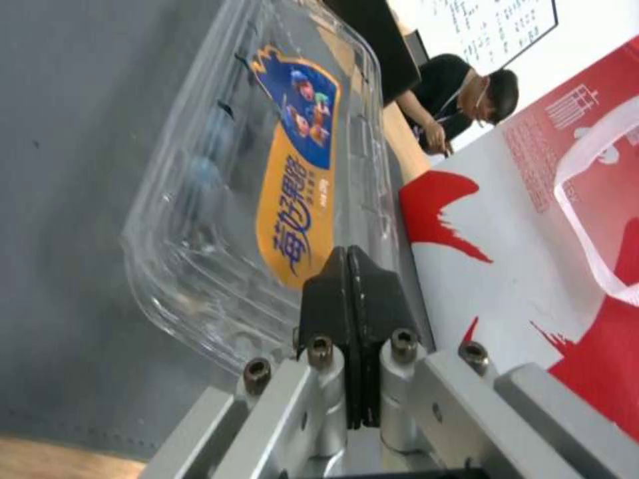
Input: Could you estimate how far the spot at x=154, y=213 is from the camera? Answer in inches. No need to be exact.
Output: 5 in.
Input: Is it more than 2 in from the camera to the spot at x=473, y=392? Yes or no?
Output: Yes.
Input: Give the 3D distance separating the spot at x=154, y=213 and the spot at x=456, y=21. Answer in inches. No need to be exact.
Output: 112 in.
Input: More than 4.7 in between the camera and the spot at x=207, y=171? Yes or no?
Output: Yes.
